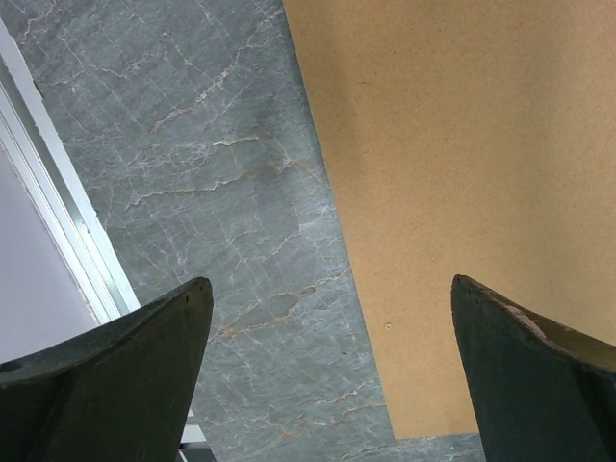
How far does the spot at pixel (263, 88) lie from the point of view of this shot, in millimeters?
210 mm.

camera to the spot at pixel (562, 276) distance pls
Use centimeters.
22.6 cm.

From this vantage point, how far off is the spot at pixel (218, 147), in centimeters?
22.7 cm.

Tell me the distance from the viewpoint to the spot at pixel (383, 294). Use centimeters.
24.9 cm.

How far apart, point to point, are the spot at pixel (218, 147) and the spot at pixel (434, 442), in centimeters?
25.1 cm.

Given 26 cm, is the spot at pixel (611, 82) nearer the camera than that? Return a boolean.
True

